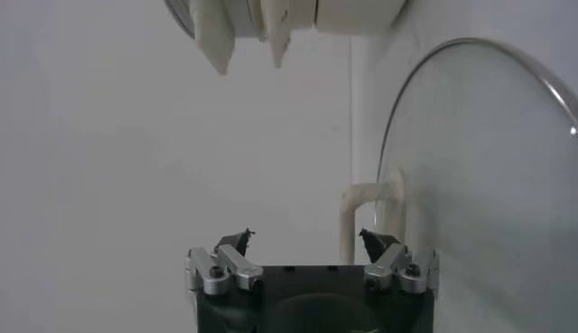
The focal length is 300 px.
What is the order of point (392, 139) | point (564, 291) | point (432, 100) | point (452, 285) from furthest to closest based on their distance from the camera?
point (392, 139)
point (432, 100)
point (452, 285)
point (564, 291)

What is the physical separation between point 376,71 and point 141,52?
0.43 metres

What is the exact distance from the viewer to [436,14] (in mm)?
220

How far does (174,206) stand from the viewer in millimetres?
533

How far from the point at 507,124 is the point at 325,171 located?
16.07 inches

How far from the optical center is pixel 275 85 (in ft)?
1.82

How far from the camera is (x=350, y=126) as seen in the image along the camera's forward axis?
55.3 cm

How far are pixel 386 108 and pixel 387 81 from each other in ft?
0.10

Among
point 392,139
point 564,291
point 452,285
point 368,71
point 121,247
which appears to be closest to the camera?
point 564,291

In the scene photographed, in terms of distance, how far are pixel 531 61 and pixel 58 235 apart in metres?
0.66

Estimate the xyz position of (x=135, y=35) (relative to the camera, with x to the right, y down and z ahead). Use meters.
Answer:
(-0.289, -0.246, 0.551)

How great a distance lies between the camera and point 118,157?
20.90 inches

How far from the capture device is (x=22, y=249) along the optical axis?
0.51m

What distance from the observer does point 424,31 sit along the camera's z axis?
24.5 cm

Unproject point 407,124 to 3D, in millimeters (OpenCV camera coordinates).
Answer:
(110, -40, 277)

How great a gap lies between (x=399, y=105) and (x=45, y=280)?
63.1cm

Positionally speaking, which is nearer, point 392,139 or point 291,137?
point 392,139

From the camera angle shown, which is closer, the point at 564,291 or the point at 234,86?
the point at 564,291

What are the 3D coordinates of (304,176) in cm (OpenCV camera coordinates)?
(2.6, 1.7, 55.1)

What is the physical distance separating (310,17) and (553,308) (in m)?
0.27

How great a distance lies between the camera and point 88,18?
1.794 feet

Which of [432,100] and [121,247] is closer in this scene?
[432,100]

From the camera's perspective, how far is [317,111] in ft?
1.82
